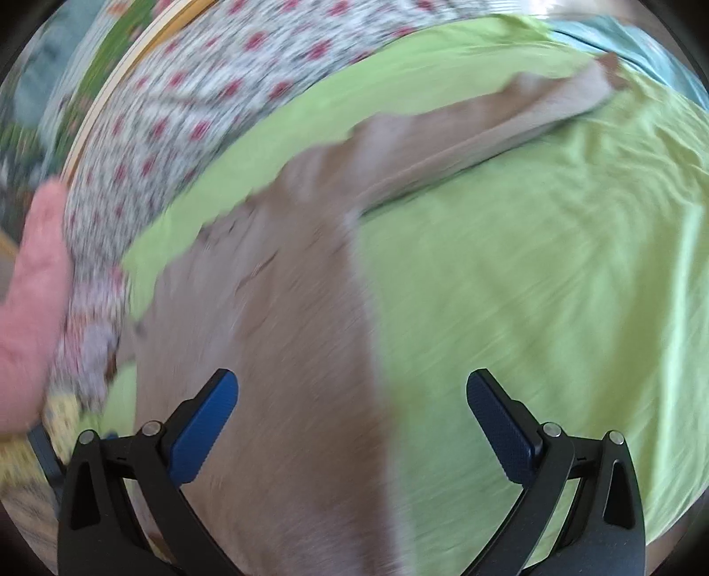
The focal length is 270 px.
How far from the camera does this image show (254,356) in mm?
245

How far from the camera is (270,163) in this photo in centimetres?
45.5

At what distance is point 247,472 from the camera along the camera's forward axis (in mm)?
169

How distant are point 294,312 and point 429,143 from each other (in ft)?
0.663

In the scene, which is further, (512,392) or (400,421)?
(400,421)

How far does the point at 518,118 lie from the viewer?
142mm

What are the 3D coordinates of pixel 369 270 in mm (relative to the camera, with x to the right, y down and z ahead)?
(13, -16, 194)

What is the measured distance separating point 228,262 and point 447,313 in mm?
314

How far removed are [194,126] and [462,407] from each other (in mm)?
626

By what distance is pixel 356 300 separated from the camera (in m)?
0.179

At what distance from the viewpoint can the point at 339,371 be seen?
0.161 m

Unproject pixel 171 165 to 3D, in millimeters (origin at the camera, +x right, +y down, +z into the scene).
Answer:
(-404, -286, 469)

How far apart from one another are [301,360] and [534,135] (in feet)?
0.796

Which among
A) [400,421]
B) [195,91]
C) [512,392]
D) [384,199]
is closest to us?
[512,392]

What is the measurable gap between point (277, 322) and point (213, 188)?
1.428ft

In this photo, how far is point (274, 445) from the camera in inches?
6.54

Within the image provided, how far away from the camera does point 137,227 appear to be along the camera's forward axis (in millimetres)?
575

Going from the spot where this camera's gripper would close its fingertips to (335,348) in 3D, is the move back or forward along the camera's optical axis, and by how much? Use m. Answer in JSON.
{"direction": "forward", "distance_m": 0.042}

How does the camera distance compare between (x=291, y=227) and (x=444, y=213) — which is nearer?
(x=444, y=213)

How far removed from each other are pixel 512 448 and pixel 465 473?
1.99 inches

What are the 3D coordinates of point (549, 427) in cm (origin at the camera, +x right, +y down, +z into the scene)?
(6.1, 4.2, 6.0)

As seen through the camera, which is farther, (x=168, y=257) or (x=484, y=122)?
(x=168, y=257)

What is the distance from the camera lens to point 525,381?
10.3cm

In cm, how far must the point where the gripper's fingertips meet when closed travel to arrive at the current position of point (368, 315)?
4.5

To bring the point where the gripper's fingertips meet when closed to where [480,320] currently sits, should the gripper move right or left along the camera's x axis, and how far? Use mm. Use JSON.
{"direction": "right", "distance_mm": 67}

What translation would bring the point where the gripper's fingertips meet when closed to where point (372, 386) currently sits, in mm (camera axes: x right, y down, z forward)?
(10, 14, 11)

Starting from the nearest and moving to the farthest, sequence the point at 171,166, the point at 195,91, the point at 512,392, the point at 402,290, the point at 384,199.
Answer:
the point at 512,392
the point at 402,290
the point at 384,199
the point at 195,91
the point at 171,166
